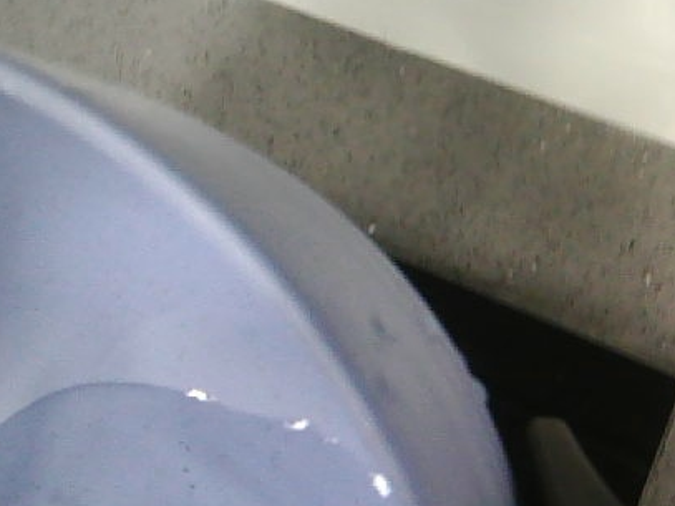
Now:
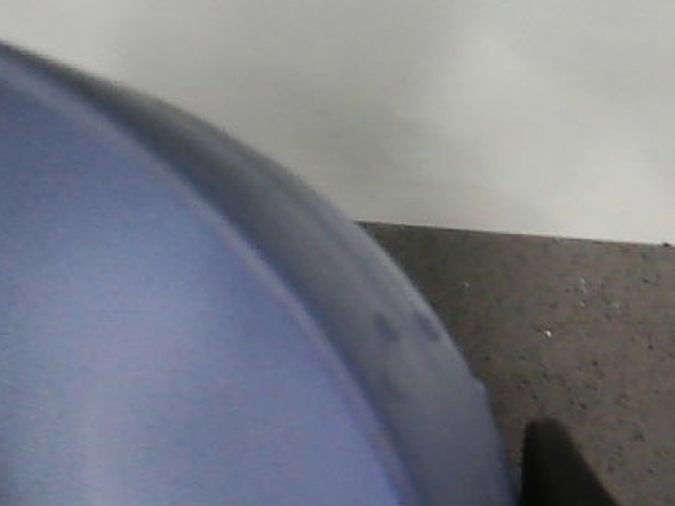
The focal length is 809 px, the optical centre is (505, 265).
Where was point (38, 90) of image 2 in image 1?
moved
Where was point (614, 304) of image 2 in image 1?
out of view
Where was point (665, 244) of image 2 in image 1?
out of view
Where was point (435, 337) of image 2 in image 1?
moved
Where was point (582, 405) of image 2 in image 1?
out of view
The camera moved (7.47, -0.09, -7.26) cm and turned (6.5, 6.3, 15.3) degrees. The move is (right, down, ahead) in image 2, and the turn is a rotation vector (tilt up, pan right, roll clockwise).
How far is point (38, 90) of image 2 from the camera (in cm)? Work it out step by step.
Same point in image 1: it moved, so can't triangulate
Depth ≈ 9.5 cm
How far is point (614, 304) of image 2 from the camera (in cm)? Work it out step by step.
Same point in image 1: out of view, so can't triangulate
Depth ≈ 45.0 cm
